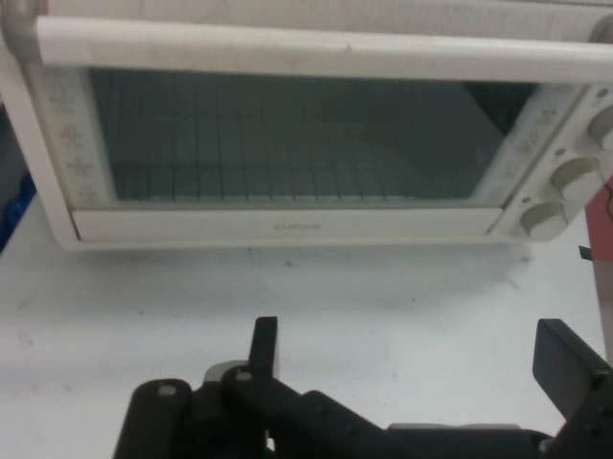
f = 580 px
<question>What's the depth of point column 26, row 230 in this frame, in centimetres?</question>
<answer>about 57.1 cm</answer>
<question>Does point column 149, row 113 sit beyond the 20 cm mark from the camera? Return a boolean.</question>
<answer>true</answer>
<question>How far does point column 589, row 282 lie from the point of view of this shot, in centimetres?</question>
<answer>about 62.2 cm</answer>
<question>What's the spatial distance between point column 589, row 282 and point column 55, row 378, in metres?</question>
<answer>about 0.533 m</answer>
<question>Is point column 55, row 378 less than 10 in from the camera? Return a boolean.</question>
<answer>false</answer>
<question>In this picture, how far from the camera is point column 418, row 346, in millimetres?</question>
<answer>about 553 mm</answer>
